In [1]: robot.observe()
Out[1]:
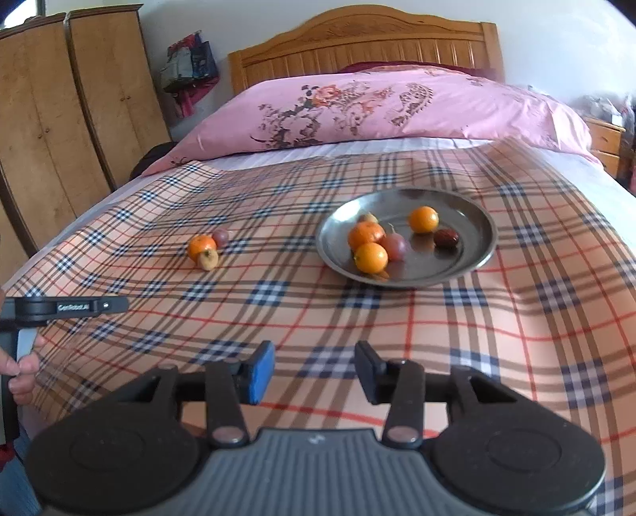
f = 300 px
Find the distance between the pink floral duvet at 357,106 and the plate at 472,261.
73.3 cm
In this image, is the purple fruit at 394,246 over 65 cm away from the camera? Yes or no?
no
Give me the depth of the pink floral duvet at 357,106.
79.6 cm
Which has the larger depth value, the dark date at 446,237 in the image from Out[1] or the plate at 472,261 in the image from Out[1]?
the dark date
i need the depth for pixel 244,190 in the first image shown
63.0 cm
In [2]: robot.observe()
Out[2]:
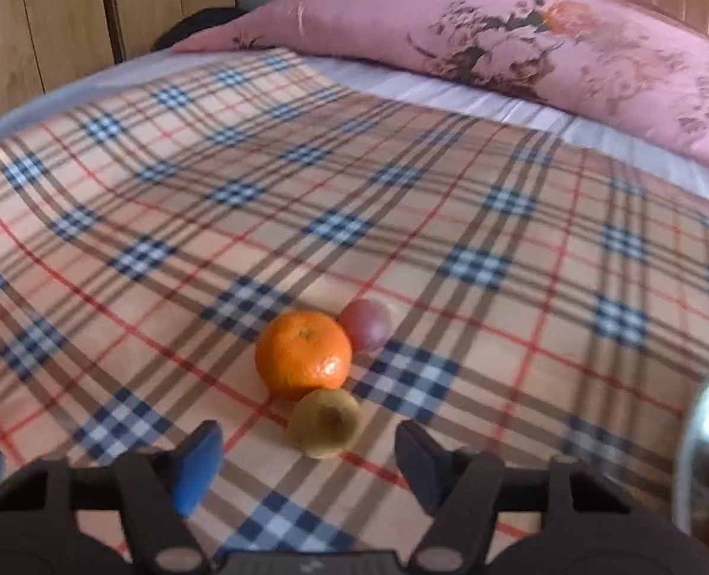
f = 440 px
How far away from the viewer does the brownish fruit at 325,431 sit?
16.4 cm
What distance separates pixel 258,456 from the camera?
17.4 cm
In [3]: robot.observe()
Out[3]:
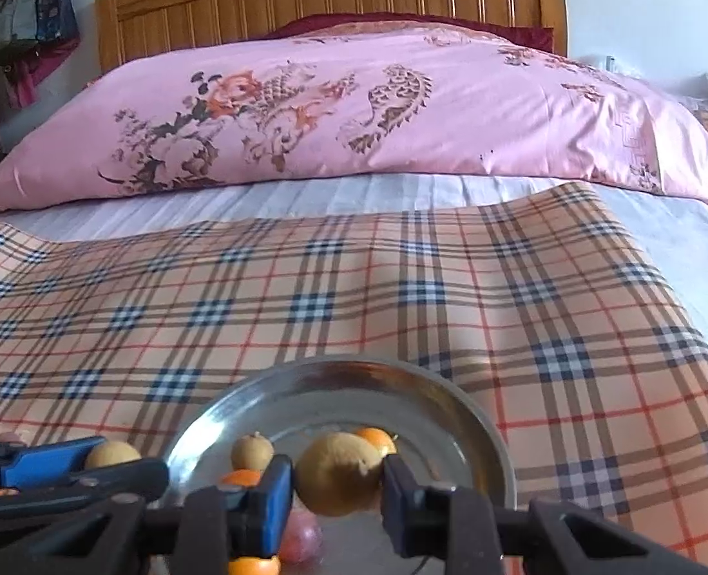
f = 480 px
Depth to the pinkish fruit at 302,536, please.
22.5 cm
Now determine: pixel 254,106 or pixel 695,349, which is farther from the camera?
pixel 254,106
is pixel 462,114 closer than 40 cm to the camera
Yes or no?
no
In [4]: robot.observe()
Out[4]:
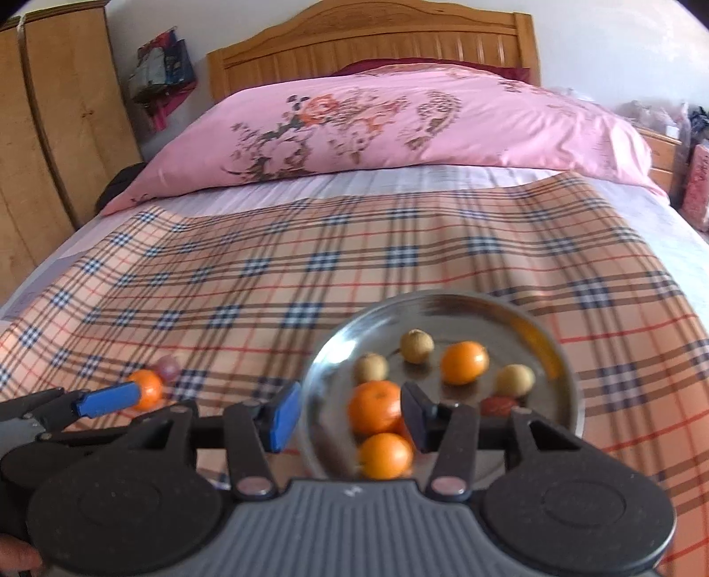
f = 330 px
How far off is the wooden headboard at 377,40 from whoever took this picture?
135.6 cm
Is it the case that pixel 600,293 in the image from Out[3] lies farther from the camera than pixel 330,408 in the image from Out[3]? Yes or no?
yes
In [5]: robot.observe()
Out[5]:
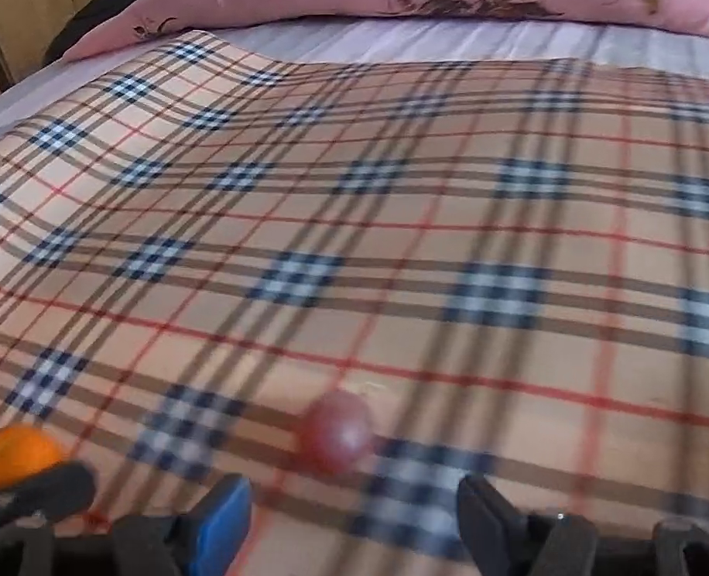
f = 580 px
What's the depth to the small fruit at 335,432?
19.7 cm
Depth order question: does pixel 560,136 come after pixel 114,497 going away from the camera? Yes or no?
yes
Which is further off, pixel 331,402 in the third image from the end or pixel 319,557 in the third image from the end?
pixel 331,402 in the third image from the end
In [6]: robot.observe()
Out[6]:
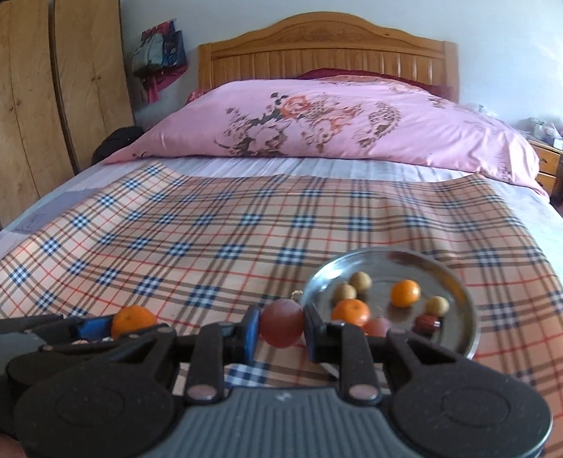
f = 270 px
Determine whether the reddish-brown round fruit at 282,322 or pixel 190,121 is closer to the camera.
the reddish-brown round fruit at 282,322
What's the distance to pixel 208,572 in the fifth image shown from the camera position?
8.9 cm
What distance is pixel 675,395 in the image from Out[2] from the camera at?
19.2 cm
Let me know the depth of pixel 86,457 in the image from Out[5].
22.6 cm
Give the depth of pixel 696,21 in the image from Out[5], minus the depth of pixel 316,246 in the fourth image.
9.3 cm
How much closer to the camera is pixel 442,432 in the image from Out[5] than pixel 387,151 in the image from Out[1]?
50.3 cm
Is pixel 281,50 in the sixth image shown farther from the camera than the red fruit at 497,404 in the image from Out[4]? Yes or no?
yes
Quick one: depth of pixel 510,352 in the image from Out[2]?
21.7 cm
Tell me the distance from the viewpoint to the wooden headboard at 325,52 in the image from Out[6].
164.6 cm
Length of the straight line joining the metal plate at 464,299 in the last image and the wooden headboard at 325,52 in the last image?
192.2 cm
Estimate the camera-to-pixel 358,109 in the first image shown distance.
79.5 cm
